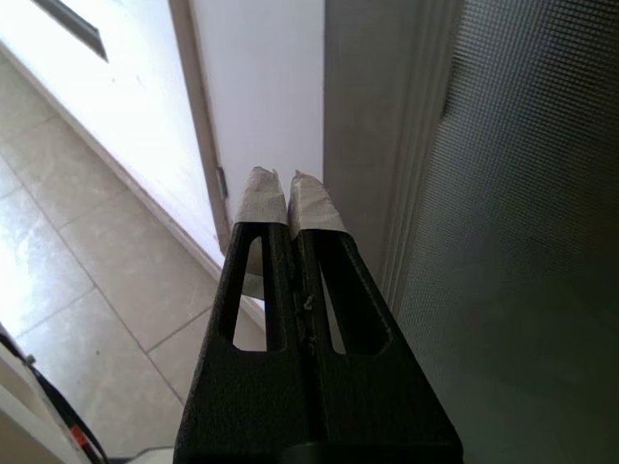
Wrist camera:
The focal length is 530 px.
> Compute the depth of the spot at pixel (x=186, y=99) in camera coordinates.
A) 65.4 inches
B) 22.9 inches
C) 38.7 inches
C
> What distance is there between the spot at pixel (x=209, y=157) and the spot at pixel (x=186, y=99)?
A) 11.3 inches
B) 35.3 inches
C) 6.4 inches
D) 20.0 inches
C
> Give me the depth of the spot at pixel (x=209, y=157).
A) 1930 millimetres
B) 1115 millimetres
B
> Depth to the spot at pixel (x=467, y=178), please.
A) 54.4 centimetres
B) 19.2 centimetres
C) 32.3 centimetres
C
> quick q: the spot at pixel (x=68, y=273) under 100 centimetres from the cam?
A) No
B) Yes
A
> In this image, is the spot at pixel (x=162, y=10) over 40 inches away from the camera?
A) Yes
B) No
B
